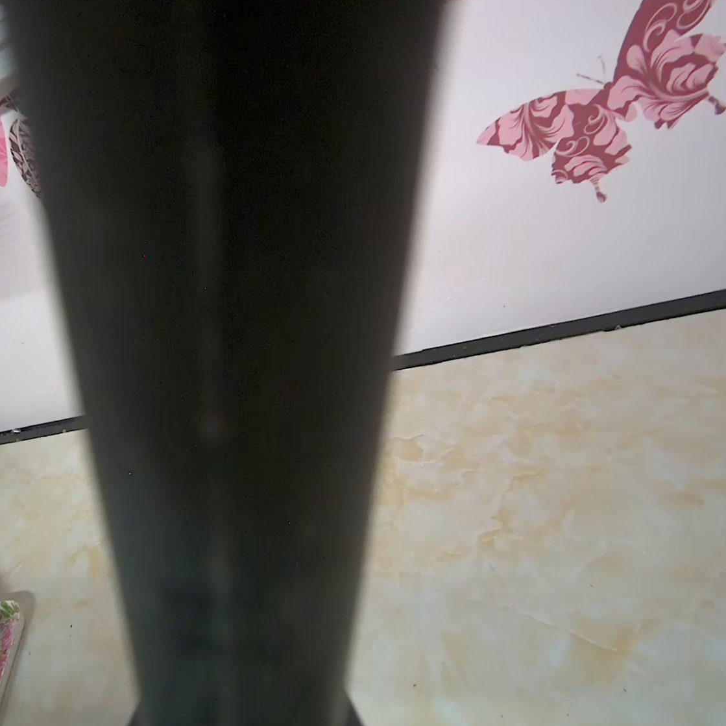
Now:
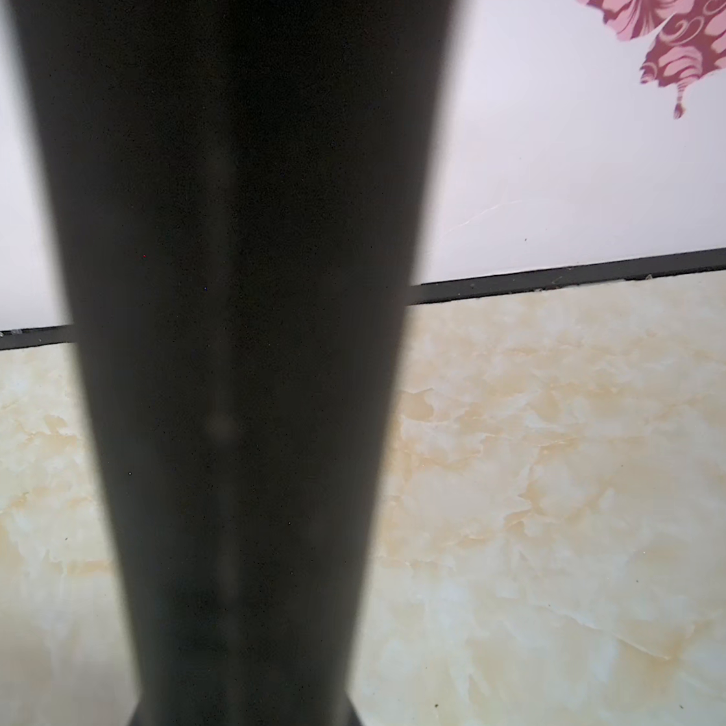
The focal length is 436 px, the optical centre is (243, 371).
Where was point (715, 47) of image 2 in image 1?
[609, 152]
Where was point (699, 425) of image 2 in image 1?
[657, 452]
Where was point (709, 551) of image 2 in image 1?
[659, 559]
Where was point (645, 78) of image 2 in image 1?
[559, 180]
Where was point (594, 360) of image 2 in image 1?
[564, 402]
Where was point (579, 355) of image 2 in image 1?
[551, 399]
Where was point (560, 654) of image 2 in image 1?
[519, 646]
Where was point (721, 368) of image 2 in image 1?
[681, 402]
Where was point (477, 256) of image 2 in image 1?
[466, 323]
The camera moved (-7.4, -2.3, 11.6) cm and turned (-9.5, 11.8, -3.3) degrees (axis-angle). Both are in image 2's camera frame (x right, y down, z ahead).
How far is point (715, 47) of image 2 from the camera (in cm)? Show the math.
Match in image 1: (609, 152)
Lens distortion: small, but non-square pixels can throw off triangulation
Estimated depth ~ 31.1 cm
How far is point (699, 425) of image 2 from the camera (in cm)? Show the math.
Match in image 1: (657, 452)
Lens distortion: small
Without the rotation = (657, 452) rotated by (9.5, -11.8, 3.3) degrees = (505, 390)
Shift in x = 505 - 699 = -194 px
Pixels from centre = 505 - 243 = 262 px
Depth = (focal length * move right - pixels from centre * move ahead) / shift = (436 * (-7.4) - 262 * 11.6) / (-194) = (-3226.4 - 3039.2) / (-194) = -6265.6 / (-194) = 32.3 cm
